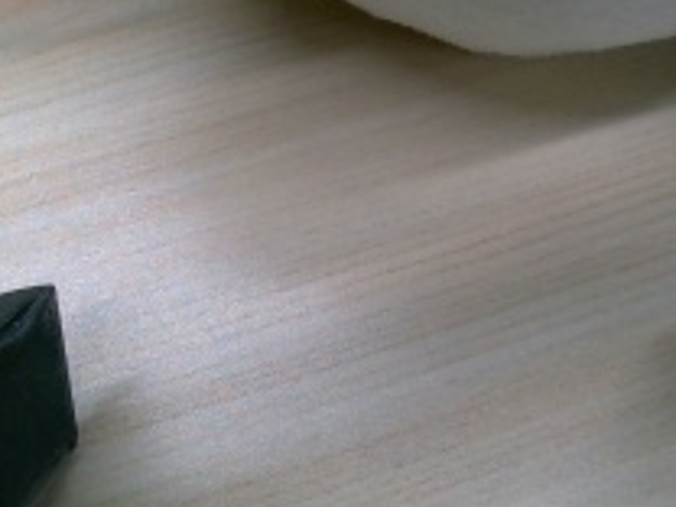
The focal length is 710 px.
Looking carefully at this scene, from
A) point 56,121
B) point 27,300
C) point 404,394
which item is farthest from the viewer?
point 56,121

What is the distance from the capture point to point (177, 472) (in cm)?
9.4

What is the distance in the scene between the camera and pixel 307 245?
0.11 metres

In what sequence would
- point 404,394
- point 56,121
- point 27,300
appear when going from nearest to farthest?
point 27,300
point 404,394
point 56,121

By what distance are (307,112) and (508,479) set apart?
68mm

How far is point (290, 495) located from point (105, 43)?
88mm

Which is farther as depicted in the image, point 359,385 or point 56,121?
point 56,121

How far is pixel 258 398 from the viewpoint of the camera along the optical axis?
0.325 feet

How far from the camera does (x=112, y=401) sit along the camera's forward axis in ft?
0.33

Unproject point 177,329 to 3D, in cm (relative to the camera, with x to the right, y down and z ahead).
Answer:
(-2.4, 1.1, 10.4)

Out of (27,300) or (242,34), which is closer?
(27,300)

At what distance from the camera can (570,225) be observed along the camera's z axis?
0.11 m

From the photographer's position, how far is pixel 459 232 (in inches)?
4.37

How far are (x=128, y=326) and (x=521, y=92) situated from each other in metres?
0.08

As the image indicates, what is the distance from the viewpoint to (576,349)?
0.10m

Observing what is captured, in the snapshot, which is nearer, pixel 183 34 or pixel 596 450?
pixel 596 450

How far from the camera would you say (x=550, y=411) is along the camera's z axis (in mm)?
97

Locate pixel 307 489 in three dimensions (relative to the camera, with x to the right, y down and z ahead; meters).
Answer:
(-0.004, 0.031, 0.093)

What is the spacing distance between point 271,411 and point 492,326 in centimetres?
3.4

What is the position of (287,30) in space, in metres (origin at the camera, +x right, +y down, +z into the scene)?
(-0.009, -0.041, 0.132)

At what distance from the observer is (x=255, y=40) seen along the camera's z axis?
131 mm
